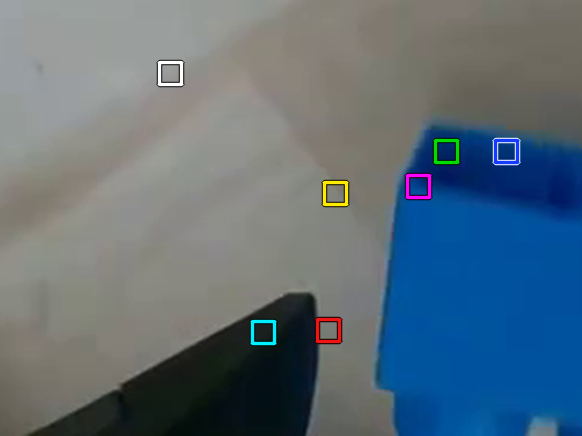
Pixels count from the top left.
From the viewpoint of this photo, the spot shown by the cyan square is 94 mm away.
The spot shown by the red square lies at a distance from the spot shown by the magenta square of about 76 mm.
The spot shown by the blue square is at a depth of 121 mm.
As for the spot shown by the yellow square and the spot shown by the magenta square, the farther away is the spot shown by the yellow square.
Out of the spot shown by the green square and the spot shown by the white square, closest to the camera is the spot shown by the green square.
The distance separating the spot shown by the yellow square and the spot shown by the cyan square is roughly 69 mm.
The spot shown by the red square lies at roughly 178 mm from the camera.
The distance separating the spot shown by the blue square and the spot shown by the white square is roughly 73 mm.
